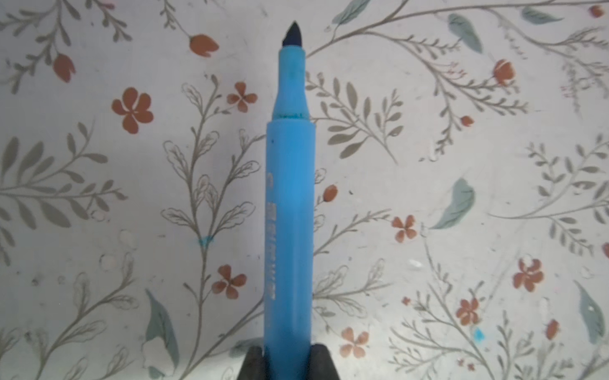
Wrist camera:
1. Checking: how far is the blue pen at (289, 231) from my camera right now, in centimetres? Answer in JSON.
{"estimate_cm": 8.0}
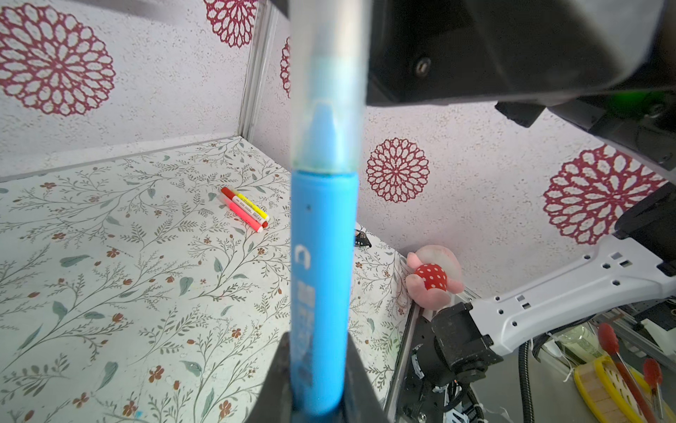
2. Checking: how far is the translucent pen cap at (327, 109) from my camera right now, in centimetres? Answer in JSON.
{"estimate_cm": 4.8}
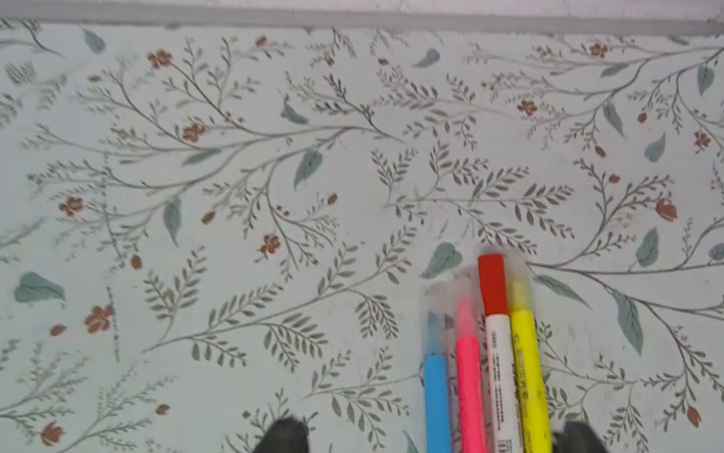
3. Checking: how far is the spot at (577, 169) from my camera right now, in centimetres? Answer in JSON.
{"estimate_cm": 41.2}
